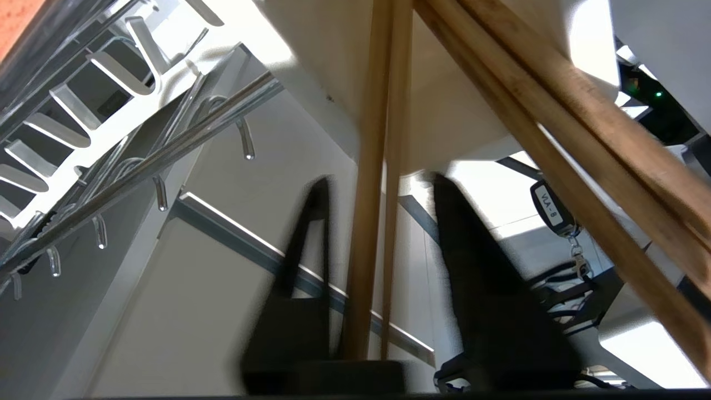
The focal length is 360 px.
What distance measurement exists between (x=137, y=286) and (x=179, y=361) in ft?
0.267

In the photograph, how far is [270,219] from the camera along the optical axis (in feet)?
1.646

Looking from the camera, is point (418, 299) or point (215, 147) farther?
point (418, 299)

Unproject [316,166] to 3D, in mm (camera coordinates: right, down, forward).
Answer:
(-64, -70, 653)

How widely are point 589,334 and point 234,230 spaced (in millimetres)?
377

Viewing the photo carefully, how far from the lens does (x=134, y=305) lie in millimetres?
332

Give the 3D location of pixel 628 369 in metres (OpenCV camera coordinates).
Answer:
(0.213, 0.126, 0.275)

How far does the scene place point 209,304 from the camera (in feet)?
1.260

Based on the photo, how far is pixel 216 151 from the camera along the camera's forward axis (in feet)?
1.575

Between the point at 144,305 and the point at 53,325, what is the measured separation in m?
0.069

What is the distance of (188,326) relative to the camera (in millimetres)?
358

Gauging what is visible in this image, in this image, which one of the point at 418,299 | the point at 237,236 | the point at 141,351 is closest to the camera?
the point at 141,351

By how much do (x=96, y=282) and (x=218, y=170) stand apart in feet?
0.612

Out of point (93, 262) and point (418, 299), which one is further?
point (418, 299)

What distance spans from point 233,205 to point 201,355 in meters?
0.182

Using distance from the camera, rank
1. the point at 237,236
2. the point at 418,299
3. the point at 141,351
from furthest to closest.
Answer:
the point at 418,299
the point at 237,236
the point at 141,351

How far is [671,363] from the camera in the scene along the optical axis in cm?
25.5

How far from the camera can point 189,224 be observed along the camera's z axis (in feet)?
1.332

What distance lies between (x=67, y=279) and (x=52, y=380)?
100 millimetres

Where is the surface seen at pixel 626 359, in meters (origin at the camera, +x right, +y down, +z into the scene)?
(0.205, 0.114, 0.266)

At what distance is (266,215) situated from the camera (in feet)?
1.636

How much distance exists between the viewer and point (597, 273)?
0.298m
